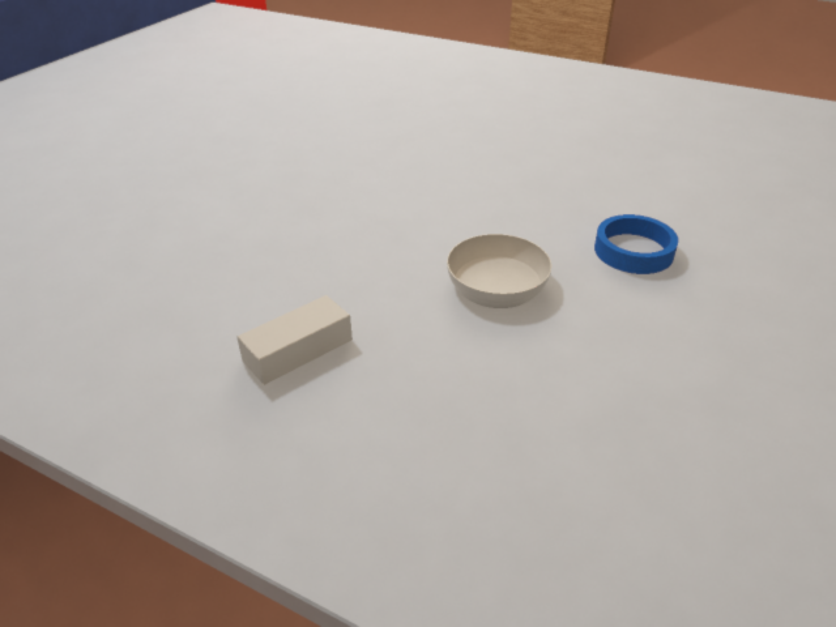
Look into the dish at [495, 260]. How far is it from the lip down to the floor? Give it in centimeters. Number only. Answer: 2.5
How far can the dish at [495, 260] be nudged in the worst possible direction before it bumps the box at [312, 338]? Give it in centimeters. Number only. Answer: 12.7
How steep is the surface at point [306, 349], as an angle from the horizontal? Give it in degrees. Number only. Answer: 90
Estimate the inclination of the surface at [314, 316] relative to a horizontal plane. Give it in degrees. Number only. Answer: 0
